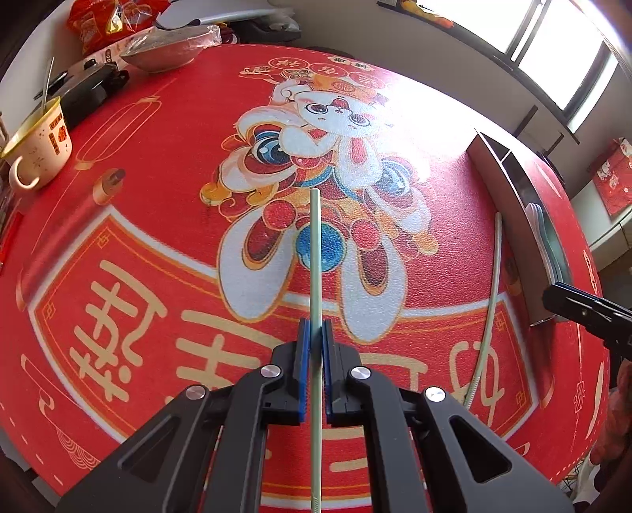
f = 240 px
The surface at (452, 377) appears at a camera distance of fourteen centimetres.
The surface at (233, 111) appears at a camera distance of twenty-three centimetres.
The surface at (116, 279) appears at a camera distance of thirteen centimetres.
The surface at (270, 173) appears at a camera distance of nineteen centimetres.
